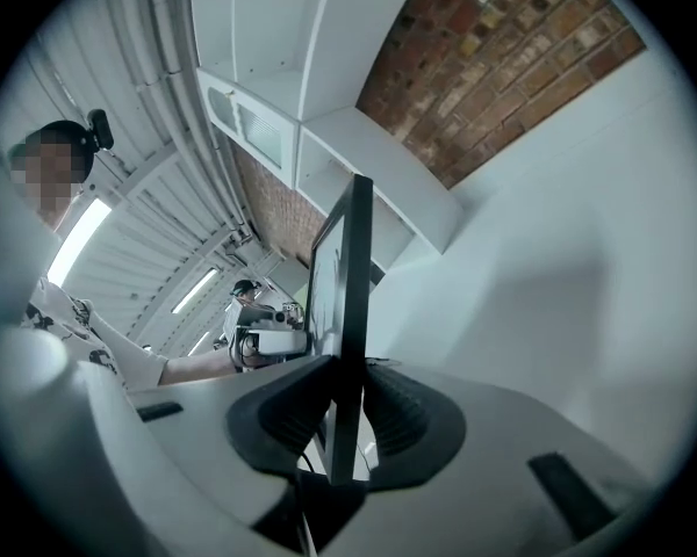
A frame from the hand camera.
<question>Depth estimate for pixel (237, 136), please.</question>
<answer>Approximately 0.53 m</answer>
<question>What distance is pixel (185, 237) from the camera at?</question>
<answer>Approximately 2.08 m</answer>
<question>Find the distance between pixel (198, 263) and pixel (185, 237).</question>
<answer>Approximately 0.62 m</answer>
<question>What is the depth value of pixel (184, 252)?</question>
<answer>Approximately 2.29 m</answer>
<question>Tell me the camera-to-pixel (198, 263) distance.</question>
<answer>Approximately 2.55 m</answer>
